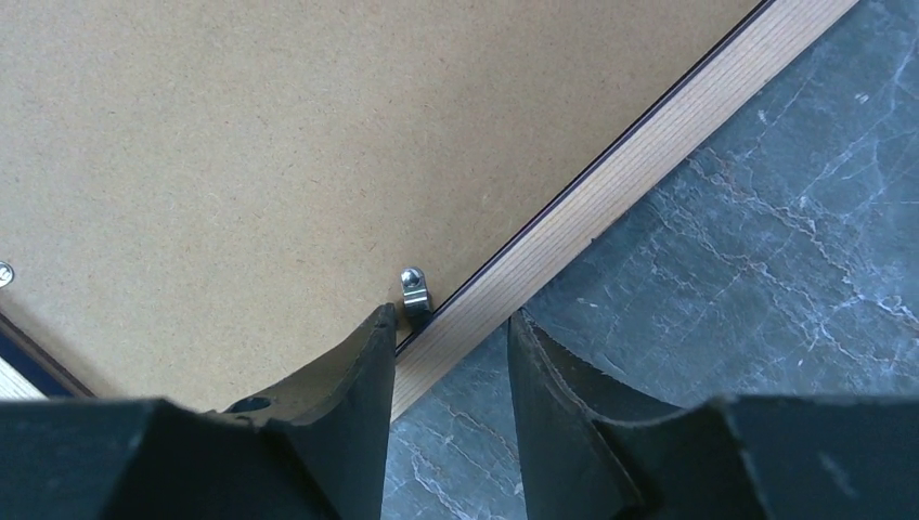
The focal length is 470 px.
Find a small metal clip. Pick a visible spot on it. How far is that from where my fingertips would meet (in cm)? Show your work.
Where the fingertips would meet: pixel (453, 315), depth ≈ 14.9 cm
Small metal clip: pixel (416, 297), depth ≈ 15.3 cm
Ahead = object depth - fingertip depth = 15.3 - 14.9 = 0.4 cm
Right of the fingertips ≈ -1.2 cm
Down from the fingertips ≈ -0.6 cm
Straight-line distance = √(ahead² + right² + down²) = √(0.4² + (-1.2)² + (-0.6)²) = 1.4 cm
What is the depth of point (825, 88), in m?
0.141
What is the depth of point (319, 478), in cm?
6.2
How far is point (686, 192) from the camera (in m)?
0.149
